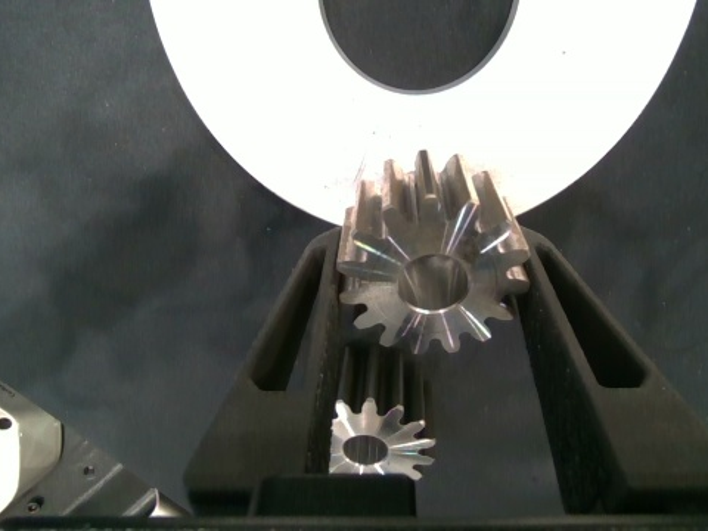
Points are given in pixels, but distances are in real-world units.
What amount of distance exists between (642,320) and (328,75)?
137 mm

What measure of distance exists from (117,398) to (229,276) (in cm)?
8.4

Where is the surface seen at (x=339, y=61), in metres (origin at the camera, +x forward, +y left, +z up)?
(0.131, 0.004, 0.056)

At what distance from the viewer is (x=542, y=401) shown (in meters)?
0.093

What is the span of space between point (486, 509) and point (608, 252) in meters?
0.141

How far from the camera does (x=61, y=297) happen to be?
184mm

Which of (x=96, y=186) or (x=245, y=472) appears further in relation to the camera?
(x=96, y=186)

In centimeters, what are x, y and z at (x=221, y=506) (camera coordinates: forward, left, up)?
(6.6, 1.8, -3.3)

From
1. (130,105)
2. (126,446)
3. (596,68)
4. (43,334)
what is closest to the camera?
(596,68)

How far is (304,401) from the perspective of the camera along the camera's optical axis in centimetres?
7.4

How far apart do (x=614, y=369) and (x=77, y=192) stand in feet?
0.539

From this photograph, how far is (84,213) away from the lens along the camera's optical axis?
0.166m

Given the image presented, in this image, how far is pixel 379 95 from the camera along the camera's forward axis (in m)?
0.134

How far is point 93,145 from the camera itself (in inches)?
6.05

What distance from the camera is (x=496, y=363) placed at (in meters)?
0.181

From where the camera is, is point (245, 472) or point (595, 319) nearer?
point (245, 472)

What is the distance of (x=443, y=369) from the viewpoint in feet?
0.606

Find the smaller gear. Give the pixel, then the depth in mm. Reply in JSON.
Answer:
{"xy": [429, 276], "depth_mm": 103}
